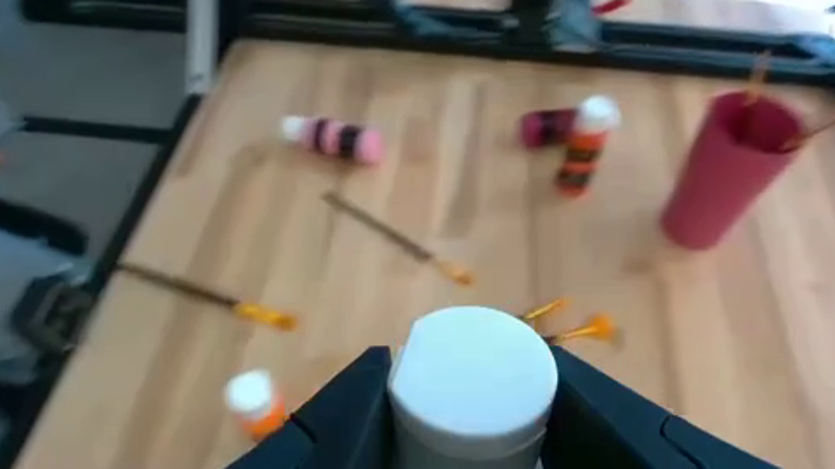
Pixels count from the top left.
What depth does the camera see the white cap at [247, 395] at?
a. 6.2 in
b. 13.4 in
b.
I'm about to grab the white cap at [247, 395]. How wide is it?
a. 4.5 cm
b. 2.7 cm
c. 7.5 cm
b.
